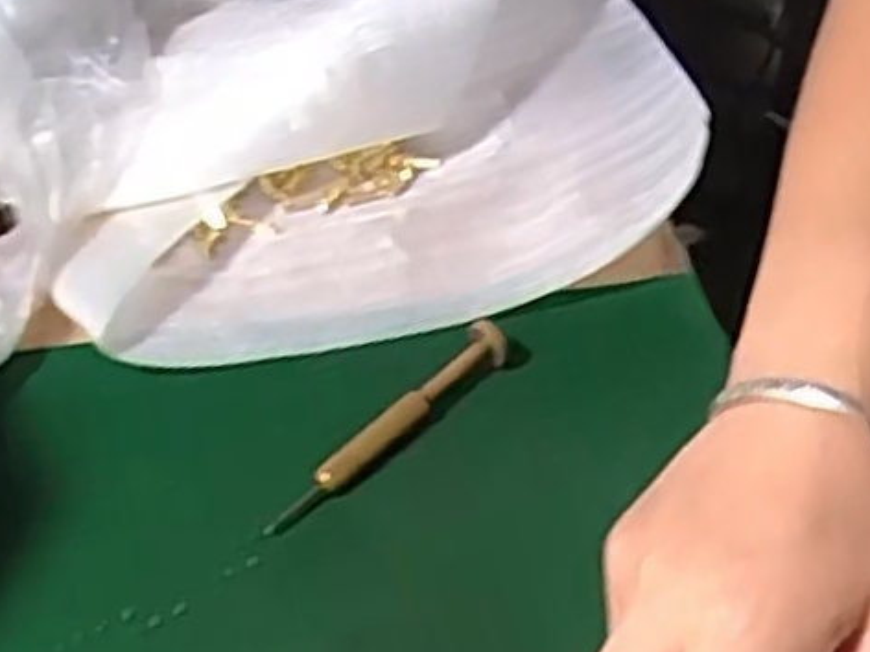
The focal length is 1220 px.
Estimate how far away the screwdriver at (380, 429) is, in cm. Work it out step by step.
Edge pixels: (272, 535), (500, 327)
True size across the line of sight ≈ 9.5 cm
Size in the image = √((500 − 272)² + (535 − 327)²) = 309 px
Depth = focal length × true size ÷ size in the image = 1220 × 9.5 ÷ 309 = 37.5 cm
